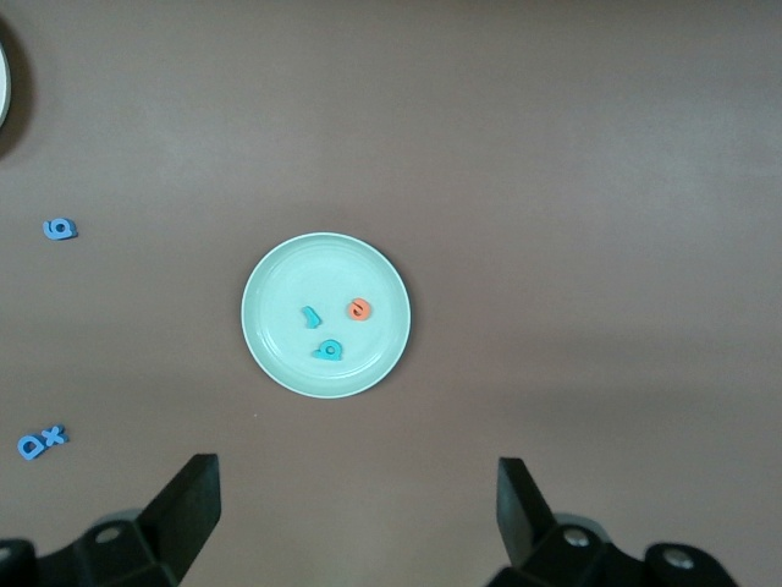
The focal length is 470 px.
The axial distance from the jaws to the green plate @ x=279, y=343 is 0.42 m.
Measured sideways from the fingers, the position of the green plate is 0.13 m left.
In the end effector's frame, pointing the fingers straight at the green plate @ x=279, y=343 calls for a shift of 0.13 m left and 0.05 m down.
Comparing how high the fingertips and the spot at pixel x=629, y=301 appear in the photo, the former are lower.
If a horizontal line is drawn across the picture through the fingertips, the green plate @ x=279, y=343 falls above it.
